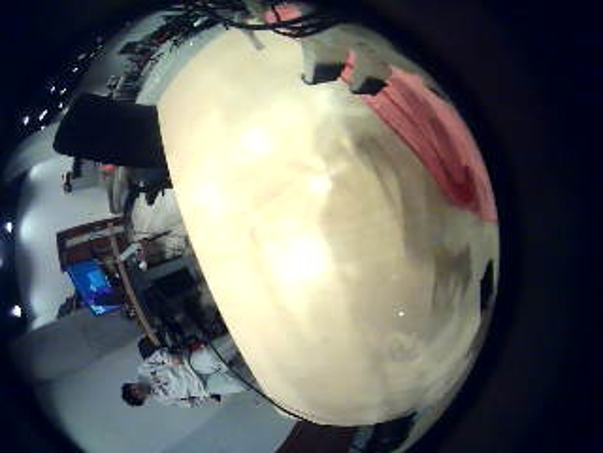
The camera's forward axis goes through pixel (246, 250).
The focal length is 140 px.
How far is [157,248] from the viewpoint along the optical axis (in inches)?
75.23

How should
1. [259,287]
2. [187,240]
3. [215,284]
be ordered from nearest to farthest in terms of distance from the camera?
1. [259,287]
2. [215,284]
3. [187,240]

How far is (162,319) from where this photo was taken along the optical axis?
4.617 feet

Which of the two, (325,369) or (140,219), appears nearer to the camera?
(325,369)

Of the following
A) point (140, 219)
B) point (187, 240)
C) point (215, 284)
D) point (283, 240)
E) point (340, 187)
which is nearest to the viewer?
point (340, 187)

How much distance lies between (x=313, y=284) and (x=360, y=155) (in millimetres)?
96

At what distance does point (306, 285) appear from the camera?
0.347 feet

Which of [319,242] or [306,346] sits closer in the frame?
[319,242]

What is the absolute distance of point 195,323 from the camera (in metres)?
1.638

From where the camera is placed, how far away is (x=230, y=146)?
0.110 metres

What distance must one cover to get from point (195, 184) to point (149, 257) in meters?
2.145

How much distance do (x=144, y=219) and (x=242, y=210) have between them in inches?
122.93

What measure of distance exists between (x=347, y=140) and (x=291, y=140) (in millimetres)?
39

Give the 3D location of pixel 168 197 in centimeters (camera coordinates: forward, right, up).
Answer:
(160.1, -99.7, 69.4)

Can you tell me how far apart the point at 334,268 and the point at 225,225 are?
105mm

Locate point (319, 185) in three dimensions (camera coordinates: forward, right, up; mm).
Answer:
(81, 48, 43)

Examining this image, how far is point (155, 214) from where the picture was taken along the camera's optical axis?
76.92 inches

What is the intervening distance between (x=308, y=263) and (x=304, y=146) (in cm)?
8.4

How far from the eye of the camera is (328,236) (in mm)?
87

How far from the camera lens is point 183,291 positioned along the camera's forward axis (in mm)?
1717

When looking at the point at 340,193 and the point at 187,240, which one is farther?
the point at 187,240

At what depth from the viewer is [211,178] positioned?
133mm

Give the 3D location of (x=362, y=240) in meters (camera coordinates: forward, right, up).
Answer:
(0.074, 0.074, 0.007)
